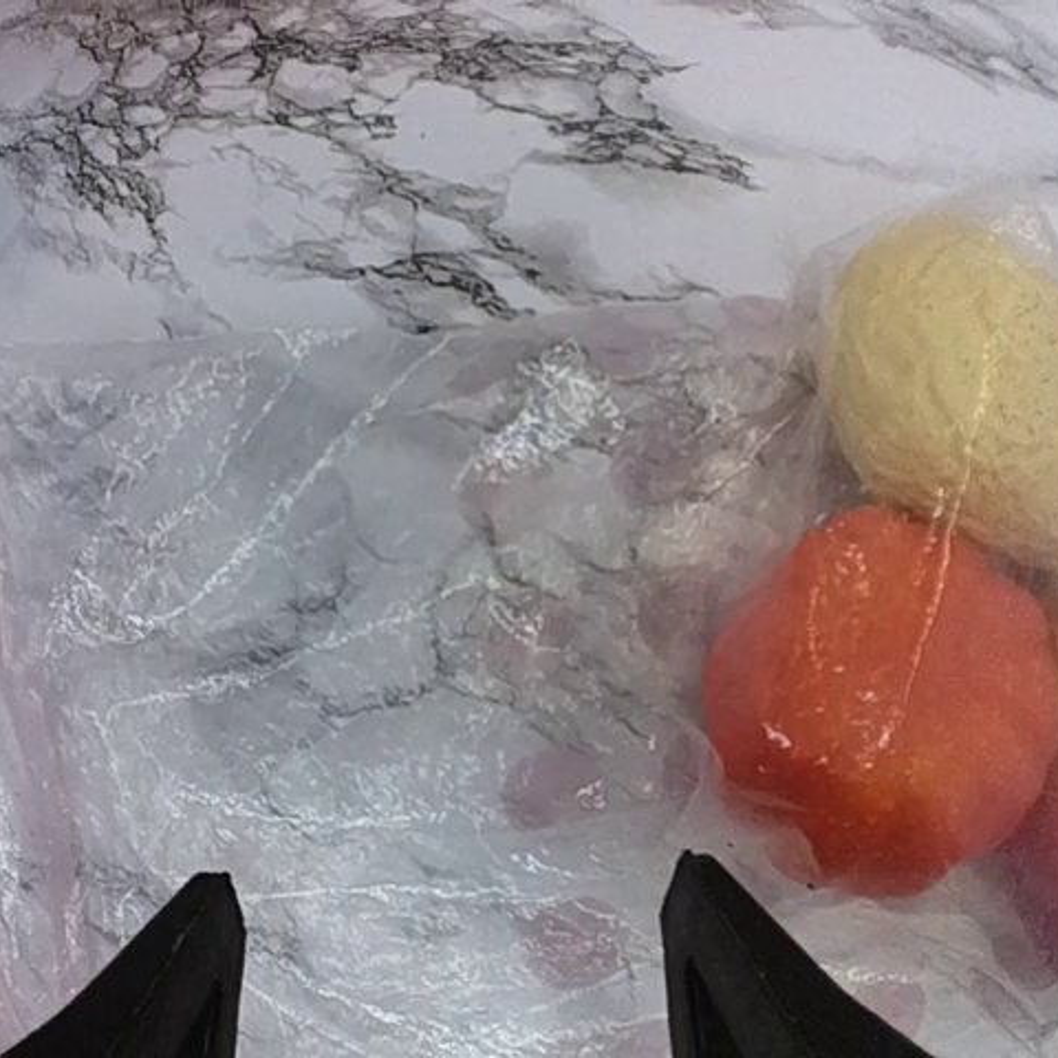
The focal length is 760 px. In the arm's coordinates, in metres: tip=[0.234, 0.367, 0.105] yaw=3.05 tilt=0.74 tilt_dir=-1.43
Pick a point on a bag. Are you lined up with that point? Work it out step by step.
Bag: pixel (322, 616)
Going straight down, the gripper lands at: (520, 815)
Error right in the image ≈ -0.053 m
Error up in the image ≈ 0.052 m
Image right, in the arm's axes = (cos(yaw), sin(yaw)) = (cos(3.05), sin(3.05)) = (-0.996, 0.091)
Image up, in the arm's axes = (-sin(yaw), cos(yaw)) = (-0.091, -0.996)
Move = error right × image right + error up × image up = -0.053 × (-0.996, 0.091) + 0.052 × (-0.091, -0.996) = (0.048, -0.057) m
Goal = tip + move = (0.234, 0.367) + (0.048, -0.057) = (0.282, 0.310) m
Distance to move = √(0.048² + (-0.057)²) = 0.075 m
Lined up (within 0.02 m)? 0.075 ≥ 0.02, so no
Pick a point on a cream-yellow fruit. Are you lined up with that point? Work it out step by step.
Cream-yellow fruit: pixel (962, 384)
Going straight down, the gripper lands at: (520, 815)
Error right in the image ≈ 0.098 m
Error up in the image ≈ 0.083 m
Image right, in the arm's axes = (cos(yaw), sin(yaw)) = (cos(3.05), sin(3.05)) = (-0.996, 0.091)
Image up, in the arm's axes = (-sin(yaw), cos(yaw)) = (-0.091, -0.996)
Move = error right × image right + error up × image up = 0.098 × (-0.996, 0.091) + 0.083 × (-0.091, -0.996) = (-0.105, -0.074) m
Goal = tip + move = (0.234, 0.367) + (-0.105, -0.074) = (0.129, 0.293) m
Distance to move = √((-0.105)² + (-0.074)²) = 0.128 m
Lined up (within 0.02 m)? 0.128 ≥ 0.02, so no
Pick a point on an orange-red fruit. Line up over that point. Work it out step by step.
Orange-red fruit: pixel (887, 695)
Going straight down, the gripper lands at: (520, 815)
Error right in the image ≈ 0.074 m
Error up in the image ≈ 0.026 m
Image right, in the arm's axes = (cos(yaw), sin(yaw)) = (cos(3.05), sin(3.05)) = (-0.996, 0.091)
Image up, in the arm's axes = (-sin(yaw), cos(yaw)) = (-0.091, -0.996)
Move = error right × image right + error up × image up = 0.074 × (-0.996, 0.091) + 0.026 × (-0.091, -0.996) = (-0.076, -0.019) m
Goal = tip + move = (0.234, 0.367) + (-0.076, -0.019) = (0.158, 0.348) m
Distance to move = √((-0.076)² + (-0.019)²) = 0.078 m
Lined up already (within 0.02 m)? 0.078 ≥ 0.02, so no
